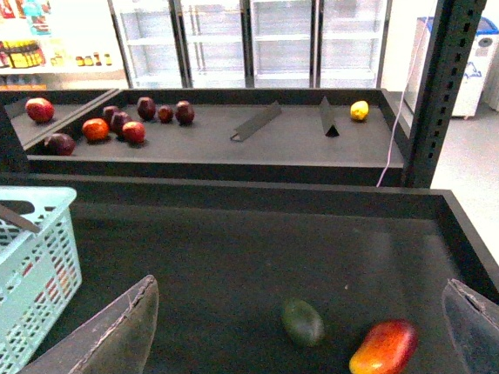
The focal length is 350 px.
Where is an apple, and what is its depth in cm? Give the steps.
Location: (40, 109)
Opposite edges: (40, 97), (40, 123)
Apparent span = 123 − 97 = 26 px
Actual span ≈ 10.6 cm
Depth = focal length × actual span / apparent span = 350 × 10.6 / 26 = 142.7 cm
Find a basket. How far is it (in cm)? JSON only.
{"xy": [37, 267], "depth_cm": 49.9}
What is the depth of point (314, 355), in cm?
51.6
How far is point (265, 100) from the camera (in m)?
1.515
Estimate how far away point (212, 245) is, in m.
0.741
